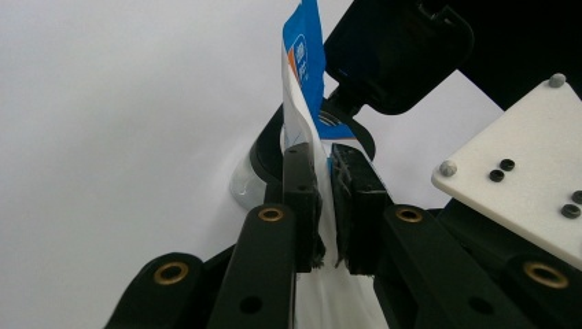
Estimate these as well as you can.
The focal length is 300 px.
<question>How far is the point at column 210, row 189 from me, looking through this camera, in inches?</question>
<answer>9.3 in.</answer>
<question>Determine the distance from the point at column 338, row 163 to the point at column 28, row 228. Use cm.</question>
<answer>20.3 cm.</answer>
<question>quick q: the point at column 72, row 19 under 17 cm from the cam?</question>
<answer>Nope.</answer>
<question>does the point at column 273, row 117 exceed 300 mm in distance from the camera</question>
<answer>Nope.</answer>
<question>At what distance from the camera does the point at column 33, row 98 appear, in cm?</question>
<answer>21.3 cm.</answer>
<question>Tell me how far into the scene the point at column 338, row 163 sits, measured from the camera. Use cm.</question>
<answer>10.0 cm.</answer>
